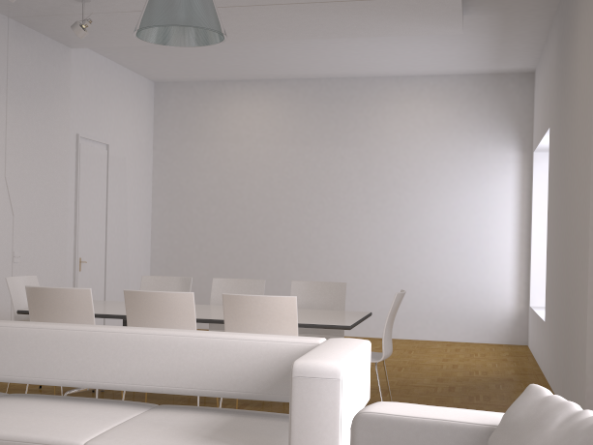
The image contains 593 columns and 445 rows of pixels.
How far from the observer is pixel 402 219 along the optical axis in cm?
1151

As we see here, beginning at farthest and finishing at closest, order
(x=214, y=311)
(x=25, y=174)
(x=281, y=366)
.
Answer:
1. (x=25, y=174)
2. (x=214, y=311)
3. (x=281, y=366)

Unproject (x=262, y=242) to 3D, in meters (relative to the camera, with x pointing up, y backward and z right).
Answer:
(-0.28, -11.88, -0.47)

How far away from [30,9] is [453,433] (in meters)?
6.79

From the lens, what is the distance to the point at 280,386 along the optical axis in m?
3.52

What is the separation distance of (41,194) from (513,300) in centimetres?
610

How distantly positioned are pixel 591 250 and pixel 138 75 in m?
7.67

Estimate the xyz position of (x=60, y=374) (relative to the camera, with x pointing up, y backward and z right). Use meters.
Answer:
(-0.67, -3.71, -1.04)

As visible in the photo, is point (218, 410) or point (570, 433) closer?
point (570, 433)

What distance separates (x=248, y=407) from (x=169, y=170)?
6312 millimetres

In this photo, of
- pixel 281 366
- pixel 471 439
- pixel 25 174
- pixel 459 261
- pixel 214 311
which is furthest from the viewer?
pixel 459 261

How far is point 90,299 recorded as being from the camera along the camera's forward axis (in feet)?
18.1

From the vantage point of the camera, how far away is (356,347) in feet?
10.9

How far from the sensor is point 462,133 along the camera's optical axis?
37.4 ft

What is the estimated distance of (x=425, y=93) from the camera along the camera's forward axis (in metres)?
11.5

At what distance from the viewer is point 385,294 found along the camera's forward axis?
11.5 meters

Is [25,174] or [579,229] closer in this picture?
[579,229]

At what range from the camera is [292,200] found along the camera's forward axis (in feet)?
38.7

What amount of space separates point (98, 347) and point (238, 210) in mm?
8290

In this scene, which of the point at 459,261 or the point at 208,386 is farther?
the point at 459,261

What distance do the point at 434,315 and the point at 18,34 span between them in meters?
6.30

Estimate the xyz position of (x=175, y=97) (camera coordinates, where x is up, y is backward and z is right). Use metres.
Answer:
(1.78, -12.19, -1.72)

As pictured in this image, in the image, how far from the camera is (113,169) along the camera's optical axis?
10.9m
